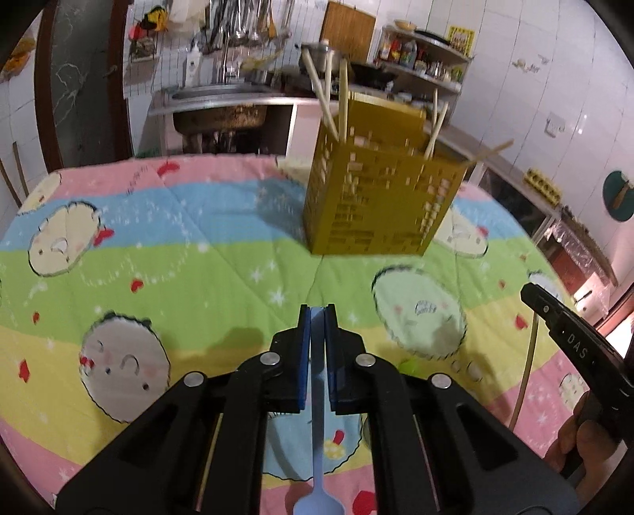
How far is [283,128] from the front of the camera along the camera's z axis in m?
1.038

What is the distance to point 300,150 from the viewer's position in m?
1.141

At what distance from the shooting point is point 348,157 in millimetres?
189

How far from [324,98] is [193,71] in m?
1.268

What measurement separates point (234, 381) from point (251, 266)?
17.7 cm

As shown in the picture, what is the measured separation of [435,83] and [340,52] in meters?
1.038

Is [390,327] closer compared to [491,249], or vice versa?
[390,327]

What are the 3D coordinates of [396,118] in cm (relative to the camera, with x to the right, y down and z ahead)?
(9.0, -15.1, 23.7)

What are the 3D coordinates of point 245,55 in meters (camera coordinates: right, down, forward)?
(-0.402, -1.113, 1.010)

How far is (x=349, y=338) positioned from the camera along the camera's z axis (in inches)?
3.47

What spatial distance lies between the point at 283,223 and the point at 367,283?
118 mm

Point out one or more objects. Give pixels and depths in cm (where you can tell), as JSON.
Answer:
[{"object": "yellow holder", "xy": [377, 197], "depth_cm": 22.2}, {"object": "blue spoon", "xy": [317, 467]}]

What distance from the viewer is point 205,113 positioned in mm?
799

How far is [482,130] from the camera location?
140.8 cm

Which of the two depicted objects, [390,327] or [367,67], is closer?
[390,327]

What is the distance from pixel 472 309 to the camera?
9.52 inches

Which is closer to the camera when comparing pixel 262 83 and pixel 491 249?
pixel 491 249

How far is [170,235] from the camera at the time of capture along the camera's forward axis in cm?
23.4
